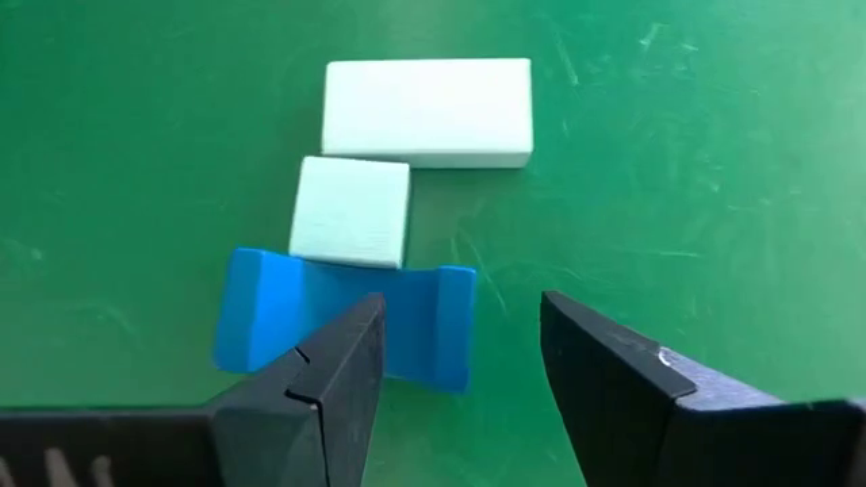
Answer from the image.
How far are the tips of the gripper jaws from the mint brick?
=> approximately 0.061 m
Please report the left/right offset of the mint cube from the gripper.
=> left 0.032 m
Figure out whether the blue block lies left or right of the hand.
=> left
